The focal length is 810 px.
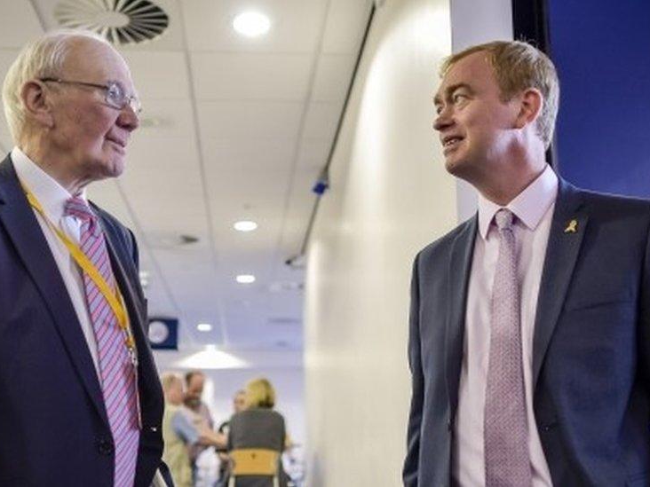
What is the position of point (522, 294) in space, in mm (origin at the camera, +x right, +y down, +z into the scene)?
(381, 98, 1581)

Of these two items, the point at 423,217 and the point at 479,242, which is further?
the point at 423,217

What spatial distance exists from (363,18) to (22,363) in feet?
9.55

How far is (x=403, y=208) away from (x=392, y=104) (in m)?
0.52

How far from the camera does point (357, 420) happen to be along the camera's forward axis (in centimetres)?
427

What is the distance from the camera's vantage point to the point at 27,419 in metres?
1.29

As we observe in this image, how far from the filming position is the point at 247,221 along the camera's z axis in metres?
7.47

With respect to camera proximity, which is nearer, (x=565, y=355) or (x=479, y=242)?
(x=565, y=355)

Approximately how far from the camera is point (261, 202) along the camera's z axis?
6859 mm

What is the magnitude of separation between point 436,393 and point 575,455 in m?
0.35

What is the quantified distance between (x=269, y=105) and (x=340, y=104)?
0.43 m

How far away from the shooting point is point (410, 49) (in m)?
3.00

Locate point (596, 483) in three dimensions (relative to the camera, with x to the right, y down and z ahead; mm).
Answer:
(444, 392, 1346)

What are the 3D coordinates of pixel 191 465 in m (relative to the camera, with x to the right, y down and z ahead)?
(-1.08, 1.79, 6.51)

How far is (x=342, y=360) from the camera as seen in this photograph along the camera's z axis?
5.04 meters

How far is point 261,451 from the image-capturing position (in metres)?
6.27

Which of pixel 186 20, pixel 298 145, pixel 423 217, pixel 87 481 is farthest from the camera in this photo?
pixel 298 145

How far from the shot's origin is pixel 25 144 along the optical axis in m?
1.66

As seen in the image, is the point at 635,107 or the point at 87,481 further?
the point at 635,107

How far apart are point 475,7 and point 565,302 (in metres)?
1.19

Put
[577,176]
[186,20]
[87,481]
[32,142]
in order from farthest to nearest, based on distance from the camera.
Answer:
1. [186,20]
2. [577,176]
3. [32,142]
4. [87,481]

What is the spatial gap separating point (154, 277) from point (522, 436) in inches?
338

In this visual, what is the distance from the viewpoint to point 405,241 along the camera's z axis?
2974 millimetres
